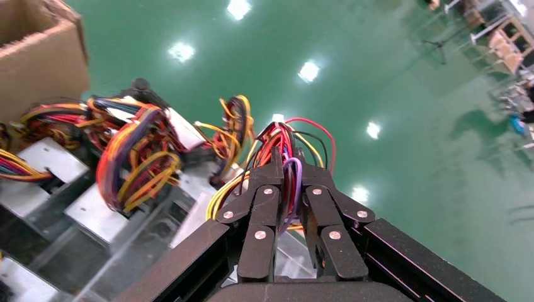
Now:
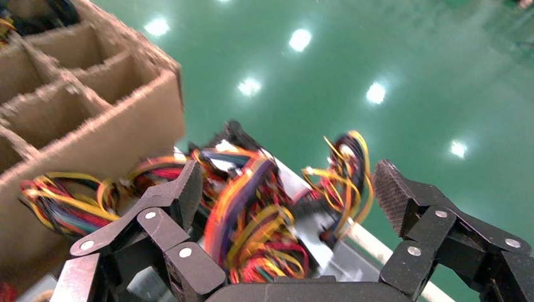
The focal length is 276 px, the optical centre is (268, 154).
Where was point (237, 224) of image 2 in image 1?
[131, 166]
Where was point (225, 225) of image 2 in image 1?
[115, 164]
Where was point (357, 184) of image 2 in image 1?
[239, 138]
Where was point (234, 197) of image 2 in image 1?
[123, 141]
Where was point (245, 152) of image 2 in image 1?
[142, 104]
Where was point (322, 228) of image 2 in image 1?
[212, 174]
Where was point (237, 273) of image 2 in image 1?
[127, 204]
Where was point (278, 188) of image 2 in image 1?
[171, 137]
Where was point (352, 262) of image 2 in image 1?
hidden
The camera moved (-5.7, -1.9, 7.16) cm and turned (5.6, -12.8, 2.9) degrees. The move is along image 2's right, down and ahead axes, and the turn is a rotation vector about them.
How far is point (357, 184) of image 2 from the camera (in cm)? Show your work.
In image 1: (239, 138)
Lens distortion: small
Corrected for the turn = (239, 138) rotated by (-5.6, 12.8, -2.9) degrees = (301, 165)
Parallax in x = 301 - 357 = -56 px
Pixels from centre = 301 - 268 = 33 px
Depth = (focal length * move right - pixels from centre * move ahead) / parallax = (276 * (-5.7) - 33 * 7.16) / (-56) = (-1573.2 - 236.28) / (-56) = -1809.48 / (-56) = 32.3 cm
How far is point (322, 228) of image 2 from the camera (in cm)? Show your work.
In image 1: (212, 174)
Lens distortion: small
Corrected for the turn = (212, 174) rotated by (-5.6, 12.8, -2.9) degrees = (276, 202)
Parallax in x = 276 - 322 = -46 px
Pixels from centre = 276 - 268 = 8 px
Depth = (focal length * move right - pixels from centre * move ahead) / parallax = (276 * (-5.7) - 8 * 7.16) / (-46) = (-1573.2 - 57.28) / (-46) = -1630.48 / (-46) = 35.4 cm
